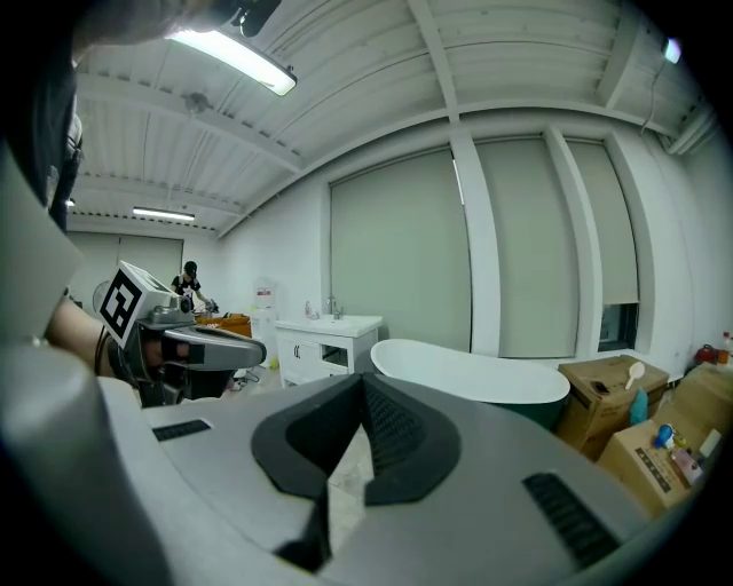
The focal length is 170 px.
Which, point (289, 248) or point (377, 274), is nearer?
point (377, 274)

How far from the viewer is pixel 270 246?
2448 mm

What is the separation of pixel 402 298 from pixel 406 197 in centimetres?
101.9

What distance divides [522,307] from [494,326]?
337 millimetres

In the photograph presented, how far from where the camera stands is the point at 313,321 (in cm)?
167.8

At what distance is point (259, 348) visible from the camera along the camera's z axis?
164 millimetres

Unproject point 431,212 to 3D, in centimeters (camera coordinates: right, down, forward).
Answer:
(59.5, -73.2, 149.7)

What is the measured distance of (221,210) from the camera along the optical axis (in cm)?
241.9

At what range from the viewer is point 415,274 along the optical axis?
158.5cm

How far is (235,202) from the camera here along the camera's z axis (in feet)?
8.403

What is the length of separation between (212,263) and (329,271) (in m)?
3.920

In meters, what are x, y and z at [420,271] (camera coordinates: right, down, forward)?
(0.490, -0.168, 1.560)

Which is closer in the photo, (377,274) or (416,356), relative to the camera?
(416,356)

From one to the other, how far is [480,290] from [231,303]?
442.0cm

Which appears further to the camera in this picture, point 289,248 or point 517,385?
point 289,248

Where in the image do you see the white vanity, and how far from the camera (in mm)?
(331,340), 1277 mm

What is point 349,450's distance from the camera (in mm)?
899

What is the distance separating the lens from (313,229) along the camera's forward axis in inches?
78.65
